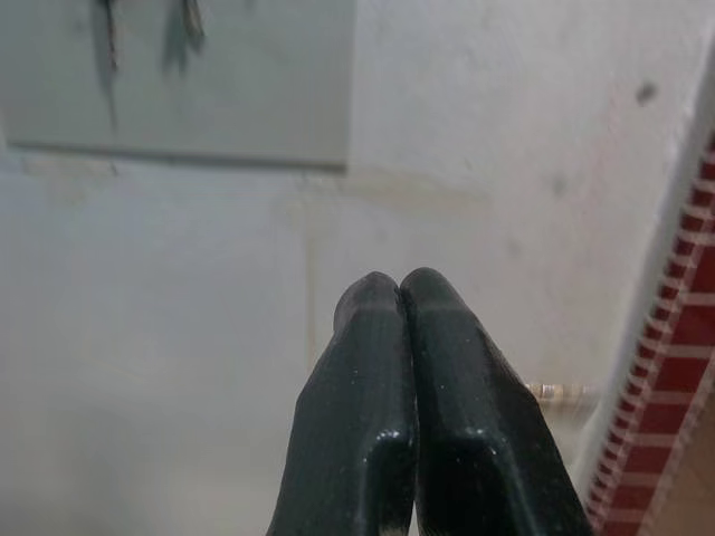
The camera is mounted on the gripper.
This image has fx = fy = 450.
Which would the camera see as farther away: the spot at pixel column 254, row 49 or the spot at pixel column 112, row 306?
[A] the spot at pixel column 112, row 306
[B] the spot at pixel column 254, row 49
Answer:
A
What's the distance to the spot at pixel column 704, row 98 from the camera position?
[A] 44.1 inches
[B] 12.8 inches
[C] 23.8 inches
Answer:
B
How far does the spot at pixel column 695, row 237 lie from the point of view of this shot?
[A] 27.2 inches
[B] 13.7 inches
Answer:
B
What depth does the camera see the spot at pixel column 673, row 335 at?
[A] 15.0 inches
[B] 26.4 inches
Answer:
A
